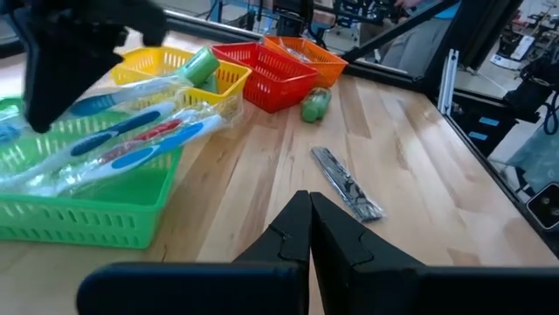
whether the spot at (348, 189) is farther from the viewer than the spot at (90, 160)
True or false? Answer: True.
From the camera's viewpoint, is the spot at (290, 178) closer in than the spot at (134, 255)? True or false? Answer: False.
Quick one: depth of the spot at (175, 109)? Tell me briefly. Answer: It's about 258 mm away.
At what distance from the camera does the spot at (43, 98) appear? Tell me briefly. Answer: Looks like 189 mm.
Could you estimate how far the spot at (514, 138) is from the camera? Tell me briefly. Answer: Roughly 2587 mm from the viewpoint.
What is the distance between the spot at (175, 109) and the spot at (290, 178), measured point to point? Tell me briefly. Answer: I get 140 mm.
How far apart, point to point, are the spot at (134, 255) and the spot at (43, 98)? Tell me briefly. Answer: Looks like 124 mm.
